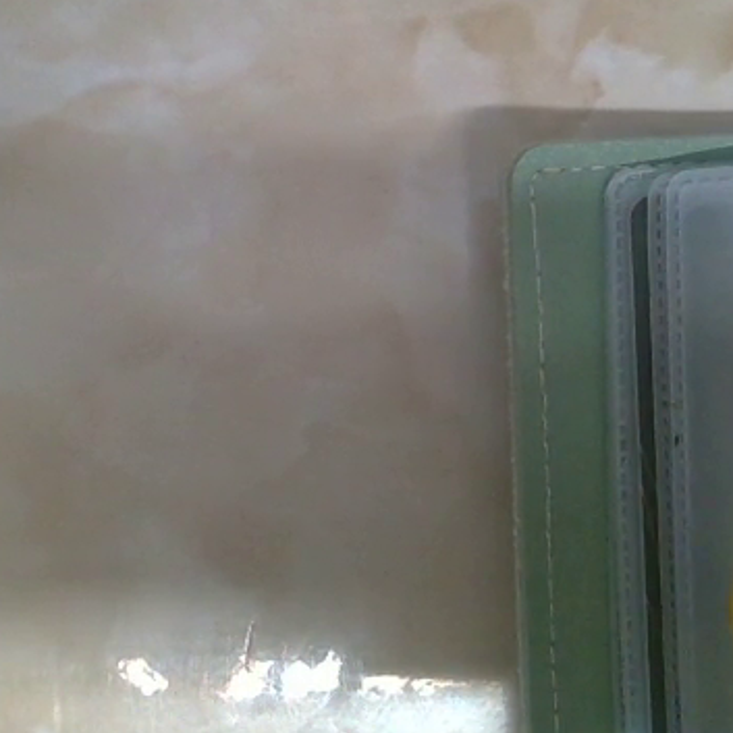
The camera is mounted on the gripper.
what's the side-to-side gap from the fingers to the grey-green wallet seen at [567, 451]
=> right by 1.2 inches
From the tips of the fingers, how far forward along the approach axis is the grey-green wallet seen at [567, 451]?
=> ~0.5 inches
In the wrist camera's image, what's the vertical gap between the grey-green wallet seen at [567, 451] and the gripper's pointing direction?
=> up by 0.3 inches
